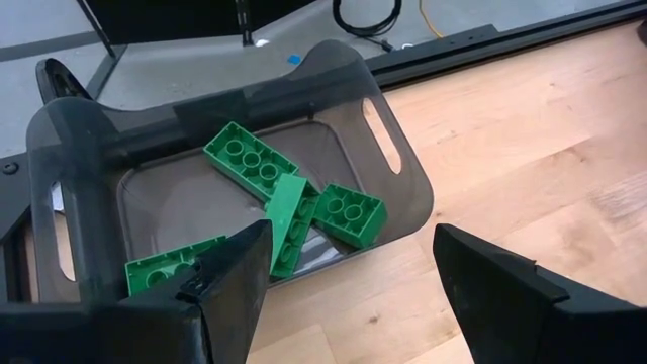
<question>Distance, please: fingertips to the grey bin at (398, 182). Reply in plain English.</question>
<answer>Measured at the fingertips, my distance to the grey bin at (398, 182) is 4.5 in.</answer>
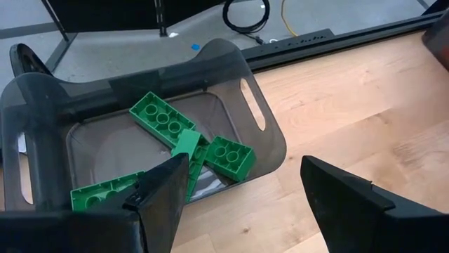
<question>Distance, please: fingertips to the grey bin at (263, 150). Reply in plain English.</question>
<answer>Measured at the fingertips, my distance to the grey bin at (263, 150) is 4.8 in.</answer>
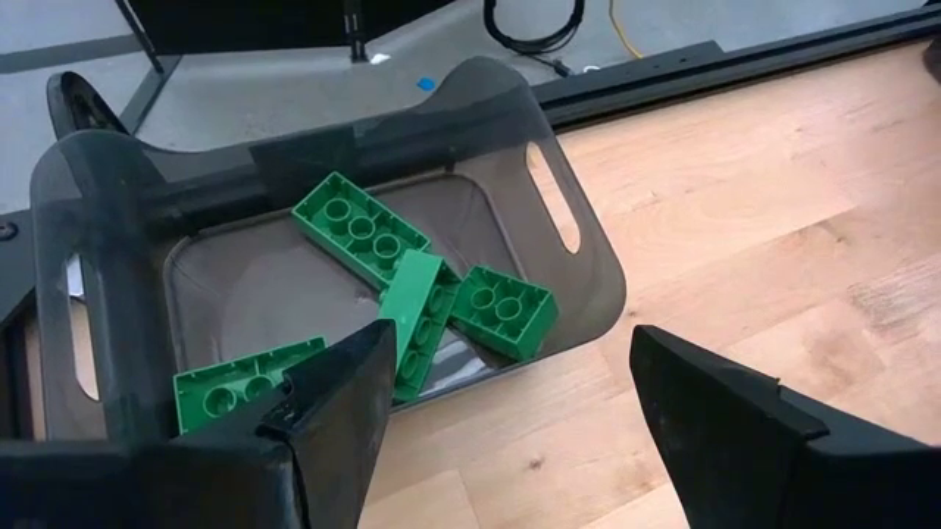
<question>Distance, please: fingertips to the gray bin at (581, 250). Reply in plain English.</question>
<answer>Measured at the fingertips, my distance to the gray bin at (581, 250) is 4.2 in.</answer>
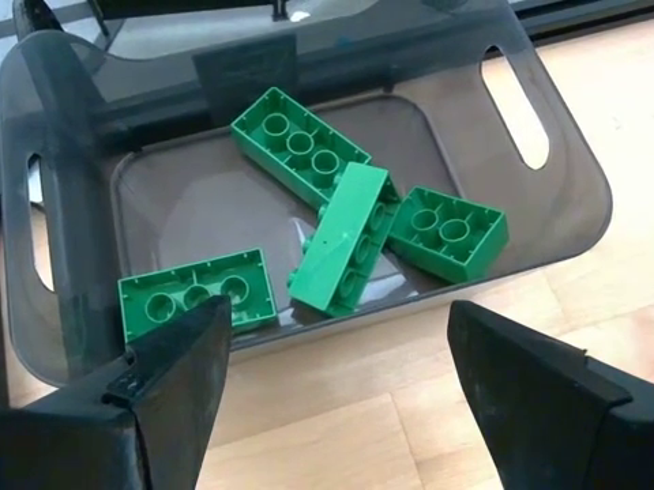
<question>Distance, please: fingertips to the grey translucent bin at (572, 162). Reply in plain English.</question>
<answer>Measured at the fingertips, my distance to the grey translucent bin at (572, 162) is 4.3 in.</answer>
